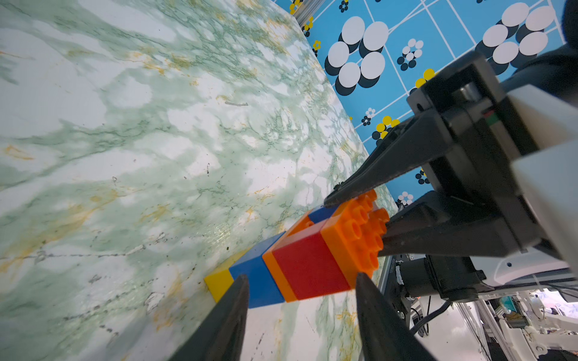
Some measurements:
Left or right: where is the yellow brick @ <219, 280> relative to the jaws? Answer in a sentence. In this image, the yellow brick @ <219, 280> sits on the gripper's left.
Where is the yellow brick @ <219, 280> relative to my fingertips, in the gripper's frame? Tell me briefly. It's 6.1 cm left, 5.5 cm down and 4.2 cm forward.
